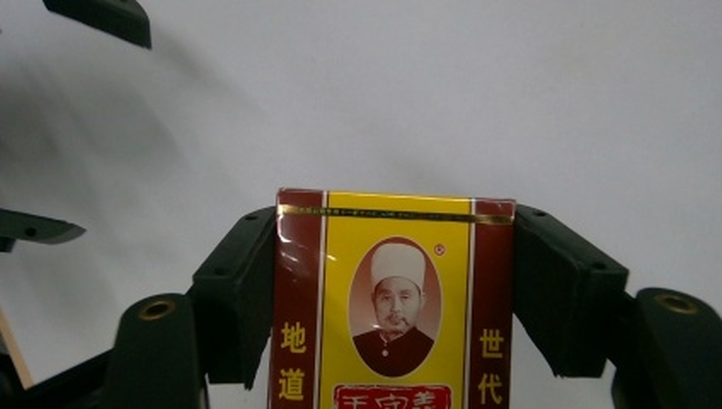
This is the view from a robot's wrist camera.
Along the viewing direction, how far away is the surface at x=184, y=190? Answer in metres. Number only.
0.183

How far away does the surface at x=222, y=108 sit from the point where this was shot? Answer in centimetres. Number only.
20.1

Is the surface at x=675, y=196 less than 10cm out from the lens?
no

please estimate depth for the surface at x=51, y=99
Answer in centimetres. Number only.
20.8

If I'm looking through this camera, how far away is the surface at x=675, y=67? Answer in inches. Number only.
7.8

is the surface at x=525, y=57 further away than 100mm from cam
yes

